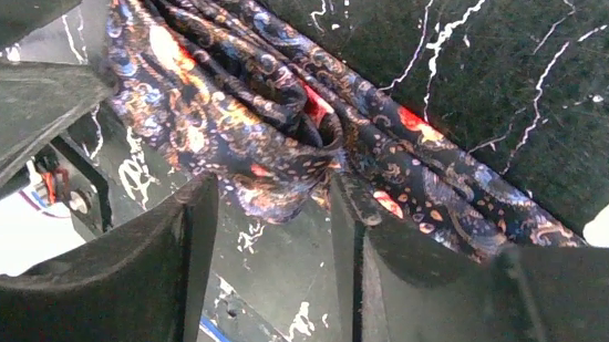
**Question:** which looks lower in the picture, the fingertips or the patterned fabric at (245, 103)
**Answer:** the fingertips

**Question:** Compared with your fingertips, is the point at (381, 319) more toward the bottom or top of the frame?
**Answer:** bottom

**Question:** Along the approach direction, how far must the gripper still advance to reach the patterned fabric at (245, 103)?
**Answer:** 0.6 inches

